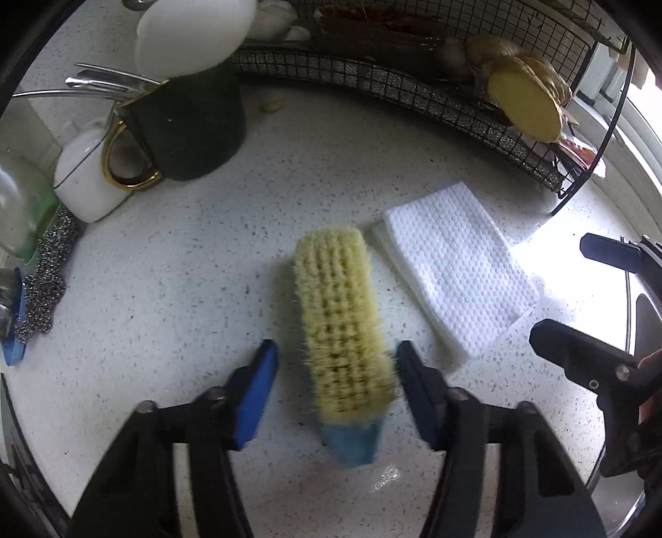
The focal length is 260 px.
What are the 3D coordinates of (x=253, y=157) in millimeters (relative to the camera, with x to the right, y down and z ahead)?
(-60, -88, 165)

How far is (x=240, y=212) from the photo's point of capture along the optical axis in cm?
14.8

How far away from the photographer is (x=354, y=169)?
0.521ft

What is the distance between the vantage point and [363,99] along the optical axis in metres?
0.19

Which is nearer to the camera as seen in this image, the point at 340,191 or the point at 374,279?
the point at 374,279

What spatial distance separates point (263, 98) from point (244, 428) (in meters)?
0.26

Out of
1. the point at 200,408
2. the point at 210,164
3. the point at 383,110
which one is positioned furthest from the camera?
the point at 383,110

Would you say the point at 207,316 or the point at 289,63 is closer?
the point at 207,316

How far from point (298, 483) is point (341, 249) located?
0.393 ft

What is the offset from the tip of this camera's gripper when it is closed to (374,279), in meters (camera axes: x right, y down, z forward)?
(0.021, -0.034, 0.001)

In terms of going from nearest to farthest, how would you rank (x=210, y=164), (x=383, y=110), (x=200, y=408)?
(x=200, y=408) < (x=210, y=164) < (x=383, y=110)

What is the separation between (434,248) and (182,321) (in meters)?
0.15

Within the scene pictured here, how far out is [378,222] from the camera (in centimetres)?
14.3

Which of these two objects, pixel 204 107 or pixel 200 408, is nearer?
pixel 200 408

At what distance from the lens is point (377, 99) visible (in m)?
0.19

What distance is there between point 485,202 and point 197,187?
8.11 inches

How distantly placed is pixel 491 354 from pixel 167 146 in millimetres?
230

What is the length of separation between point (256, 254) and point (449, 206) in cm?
11.8

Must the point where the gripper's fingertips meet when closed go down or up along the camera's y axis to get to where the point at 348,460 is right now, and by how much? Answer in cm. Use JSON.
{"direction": "down", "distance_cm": 5.3}

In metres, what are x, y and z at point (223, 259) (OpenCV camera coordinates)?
(-0.064, -0.010, 0.137)

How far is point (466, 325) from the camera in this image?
0.11m

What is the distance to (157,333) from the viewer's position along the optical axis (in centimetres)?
12.1

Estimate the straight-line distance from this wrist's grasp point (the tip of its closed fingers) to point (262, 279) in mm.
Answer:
50

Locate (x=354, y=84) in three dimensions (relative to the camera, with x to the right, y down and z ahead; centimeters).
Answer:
(1.7, -15.5, 16.0)

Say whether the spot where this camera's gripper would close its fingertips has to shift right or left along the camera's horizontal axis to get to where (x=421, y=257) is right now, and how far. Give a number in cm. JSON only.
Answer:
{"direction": "right", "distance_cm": 4.7}

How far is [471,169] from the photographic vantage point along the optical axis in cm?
16.2

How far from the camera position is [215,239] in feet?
0.46
